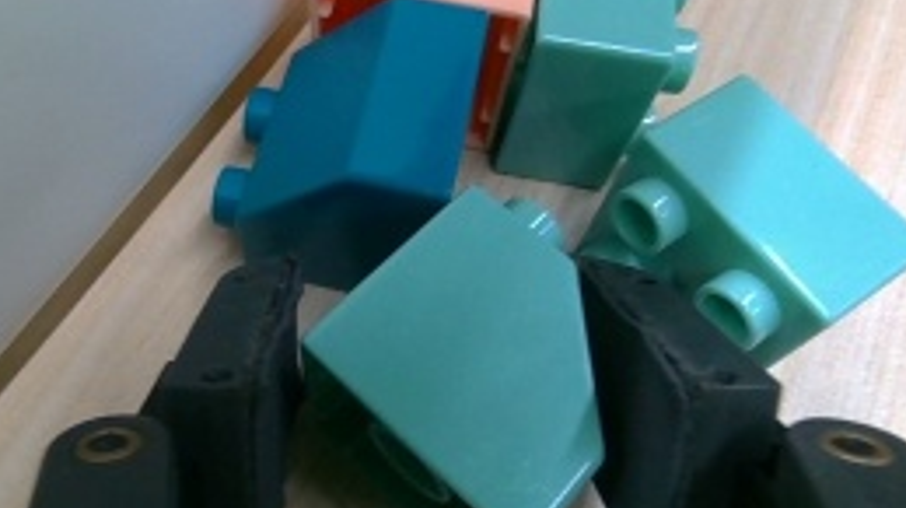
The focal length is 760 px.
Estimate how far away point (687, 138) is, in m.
0.095
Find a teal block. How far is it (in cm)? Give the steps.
Position in the image: (456, 373)
Edge pixels: (382, 268), (580, 486)
Span in pixels = √((580 − 382)² + (486 − 268)²) = 294 px
Actual span ≈ 2.9 cm
Depth = focal length × actual span / span in pixels = 760 × 2.9 / 294 = 7.5 cm
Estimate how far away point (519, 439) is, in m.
0.077
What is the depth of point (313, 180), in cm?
9.6
